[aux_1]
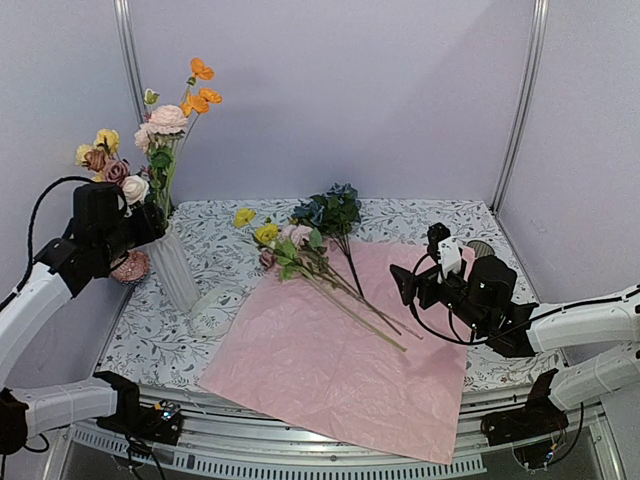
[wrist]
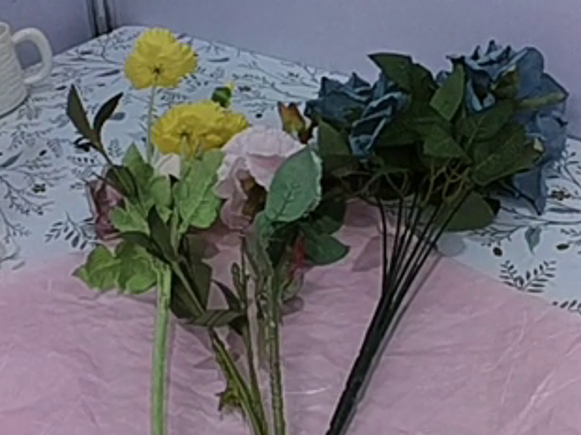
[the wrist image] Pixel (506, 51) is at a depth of 44.7 centimeters.
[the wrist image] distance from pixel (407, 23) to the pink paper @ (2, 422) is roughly 50.3 centimeters
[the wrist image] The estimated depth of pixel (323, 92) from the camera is 52.3 centimeters.
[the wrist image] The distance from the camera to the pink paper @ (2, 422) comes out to 33.0 centimeters.
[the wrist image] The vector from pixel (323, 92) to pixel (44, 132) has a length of 29.8 centimeters.
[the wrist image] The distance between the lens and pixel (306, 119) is 51.9 centimeters.
